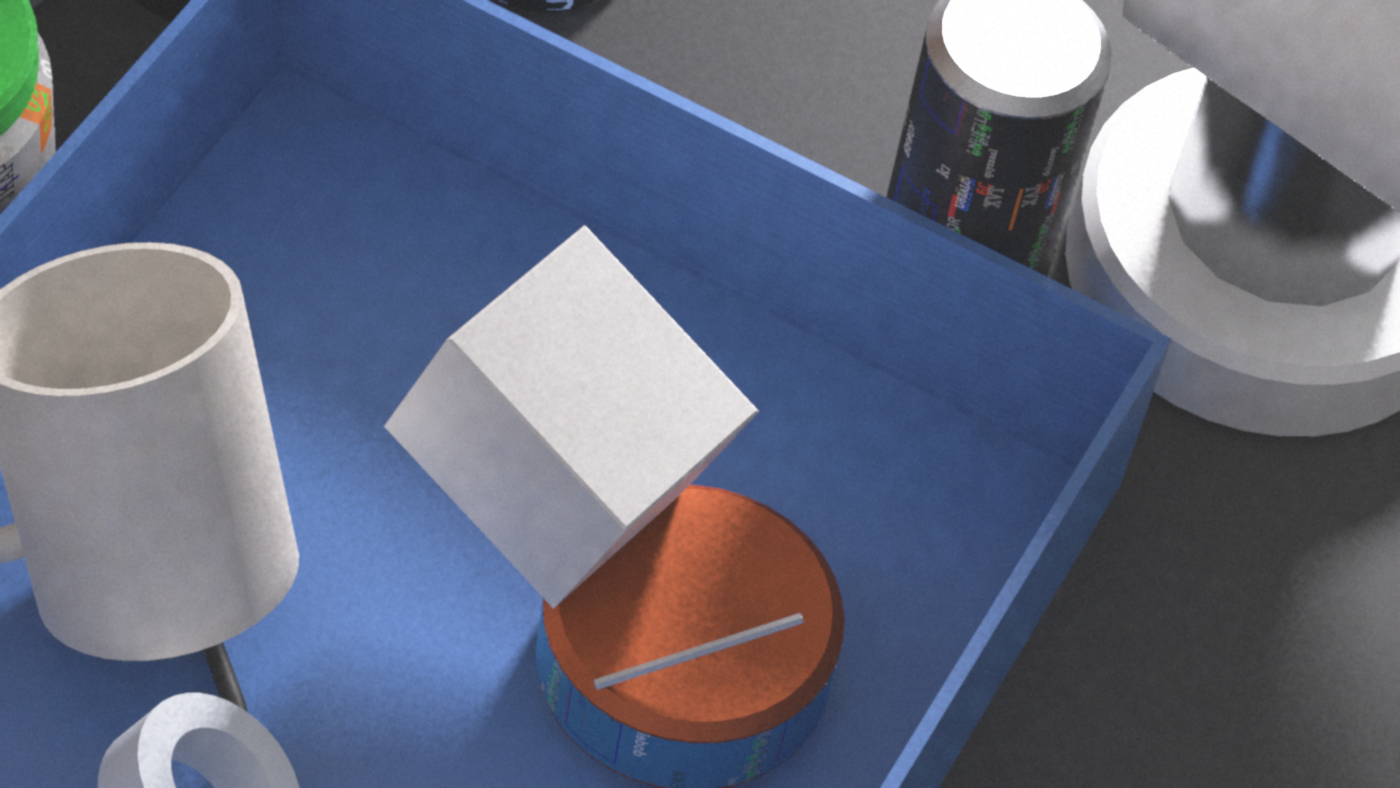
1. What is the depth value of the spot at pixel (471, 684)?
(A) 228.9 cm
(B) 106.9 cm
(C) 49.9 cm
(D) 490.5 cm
B
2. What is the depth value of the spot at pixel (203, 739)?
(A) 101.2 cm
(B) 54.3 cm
A
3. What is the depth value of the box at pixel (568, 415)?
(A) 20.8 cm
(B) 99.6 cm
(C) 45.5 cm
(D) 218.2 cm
B
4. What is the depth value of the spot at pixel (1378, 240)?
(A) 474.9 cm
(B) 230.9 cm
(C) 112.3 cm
C
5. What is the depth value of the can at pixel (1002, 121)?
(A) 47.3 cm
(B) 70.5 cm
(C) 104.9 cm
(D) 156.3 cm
C
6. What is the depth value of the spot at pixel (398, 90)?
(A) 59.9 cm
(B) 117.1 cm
B
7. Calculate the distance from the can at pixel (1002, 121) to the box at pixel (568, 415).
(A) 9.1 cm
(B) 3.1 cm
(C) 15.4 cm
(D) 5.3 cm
C
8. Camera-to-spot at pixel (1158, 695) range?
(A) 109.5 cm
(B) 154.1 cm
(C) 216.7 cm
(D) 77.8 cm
A
